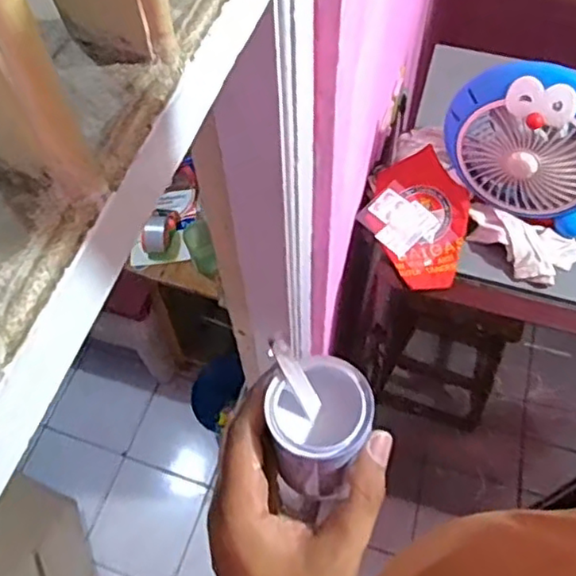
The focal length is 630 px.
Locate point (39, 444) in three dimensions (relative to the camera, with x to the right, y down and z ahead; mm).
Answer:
(-786, 472, 2129)

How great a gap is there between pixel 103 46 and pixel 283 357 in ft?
0.615

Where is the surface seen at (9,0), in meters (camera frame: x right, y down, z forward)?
(-0.071, -0.074, 0.153)

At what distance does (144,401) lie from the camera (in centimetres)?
237.0

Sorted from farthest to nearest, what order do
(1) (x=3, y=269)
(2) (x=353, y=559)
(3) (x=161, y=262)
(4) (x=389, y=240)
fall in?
(3) (x=161, y=262) > (4) (x=389, y=240) > (2) (x=353, y=559) > (1) (x=3, y=269)

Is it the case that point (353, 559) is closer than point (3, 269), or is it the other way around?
point (3, 269)

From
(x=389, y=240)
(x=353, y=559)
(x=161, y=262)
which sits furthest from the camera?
(x=161, y=262)

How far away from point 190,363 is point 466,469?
1.001m

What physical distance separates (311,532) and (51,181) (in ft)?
0.713

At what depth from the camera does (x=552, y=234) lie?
2.973 feet

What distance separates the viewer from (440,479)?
230.2cm

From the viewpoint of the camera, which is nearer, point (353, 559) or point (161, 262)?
point (353, 559)

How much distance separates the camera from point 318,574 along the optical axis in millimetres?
329

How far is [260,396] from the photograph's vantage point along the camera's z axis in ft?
1.172

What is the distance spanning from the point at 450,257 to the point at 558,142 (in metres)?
0.219

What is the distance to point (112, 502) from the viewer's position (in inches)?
88.65

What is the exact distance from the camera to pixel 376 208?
0.972 metres

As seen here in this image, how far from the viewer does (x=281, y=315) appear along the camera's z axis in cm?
84.1

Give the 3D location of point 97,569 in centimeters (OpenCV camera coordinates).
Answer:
(-59.7, 85.7, 217.6)

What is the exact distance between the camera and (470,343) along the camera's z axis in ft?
7.797

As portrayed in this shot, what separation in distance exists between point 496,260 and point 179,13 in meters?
0.747

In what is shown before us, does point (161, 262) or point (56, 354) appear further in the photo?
point (161, 262)
